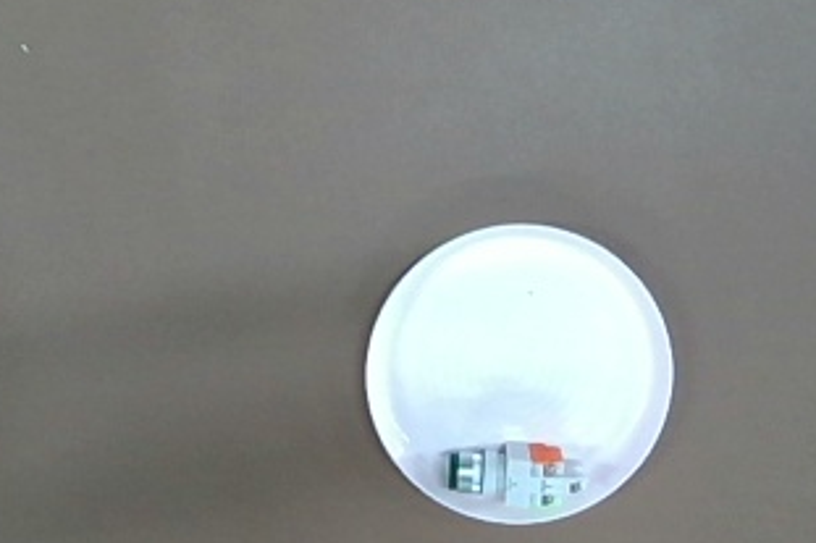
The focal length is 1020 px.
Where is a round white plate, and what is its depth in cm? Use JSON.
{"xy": [518, 334], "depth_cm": 62.2}
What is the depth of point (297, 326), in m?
0.629
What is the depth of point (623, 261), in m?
0.609
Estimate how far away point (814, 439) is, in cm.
63.3
